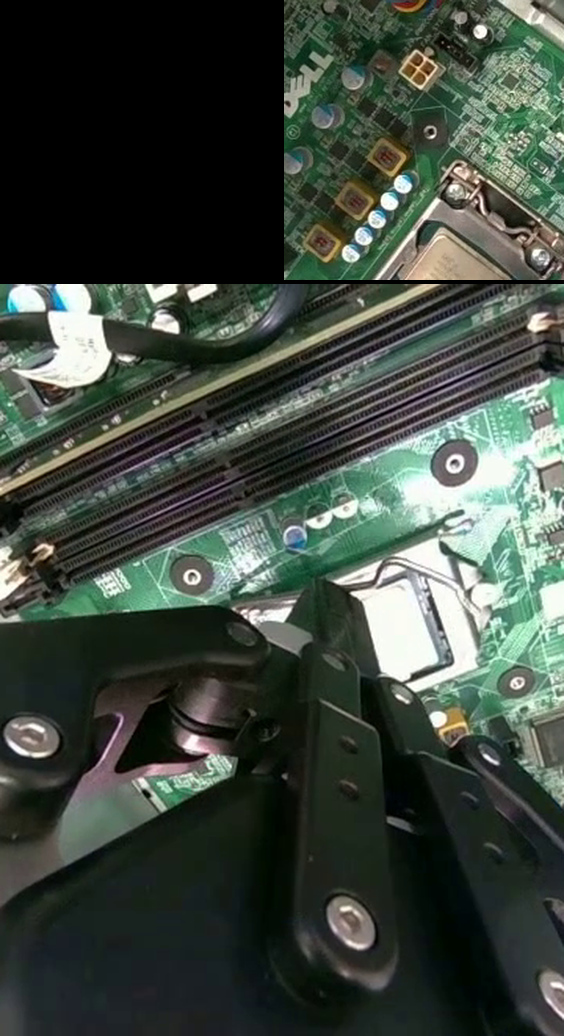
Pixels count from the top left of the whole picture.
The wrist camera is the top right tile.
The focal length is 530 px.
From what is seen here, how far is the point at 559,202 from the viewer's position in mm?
177

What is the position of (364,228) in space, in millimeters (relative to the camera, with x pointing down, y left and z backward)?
(30, 19, -181)

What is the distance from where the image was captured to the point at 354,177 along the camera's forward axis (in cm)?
18.9

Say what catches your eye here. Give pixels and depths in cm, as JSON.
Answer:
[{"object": "green board", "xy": [501, 97], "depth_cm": 17.9}]

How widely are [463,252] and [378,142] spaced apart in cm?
4.6

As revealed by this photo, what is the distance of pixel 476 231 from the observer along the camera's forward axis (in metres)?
0.18

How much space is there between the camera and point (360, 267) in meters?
0.19

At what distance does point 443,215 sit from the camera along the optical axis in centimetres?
17.9

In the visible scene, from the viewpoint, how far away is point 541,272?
175mm

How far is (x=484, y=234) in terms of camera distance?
0.18 meters

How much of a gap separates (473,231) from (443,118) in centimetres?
4.0

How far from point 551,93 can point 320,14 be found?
0.09 m

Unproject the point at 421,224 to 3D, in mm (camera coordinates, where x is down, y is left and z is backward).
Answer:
(29, 1, -180)

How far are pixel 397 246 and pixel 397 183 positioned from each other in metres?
0.02

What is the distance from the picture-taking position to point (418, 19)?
18.2 centimetres
